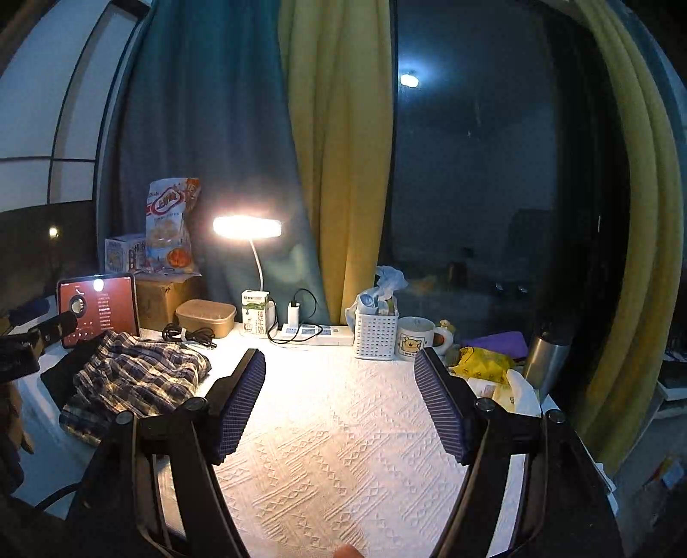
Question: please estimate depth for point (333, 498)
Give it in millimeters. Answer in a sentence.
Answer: Along the camera's viewing axis, point (333, 498) is 253 mm out.

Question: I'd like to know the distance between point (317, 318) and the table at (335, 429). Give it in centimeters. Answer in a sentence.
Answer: The table at (335, 429) lies at a distance from point (317, 318) of about 34.7 cm.

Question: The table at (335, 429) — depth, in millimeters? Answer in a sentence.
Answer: In this image, the depth of the table at (335, 429) is roughly 377 mm.

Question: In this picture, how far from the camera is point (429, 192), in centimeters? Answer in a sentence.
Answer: The estimated depth of point (429, 192) from the camera is 72.0 cm.

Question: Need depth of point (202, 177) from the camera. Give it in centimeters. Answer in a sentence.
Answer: Looking through the camera, point (202, 177) is about 61.9 cm away.

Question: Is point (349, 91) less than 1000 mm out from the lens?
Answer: Yes

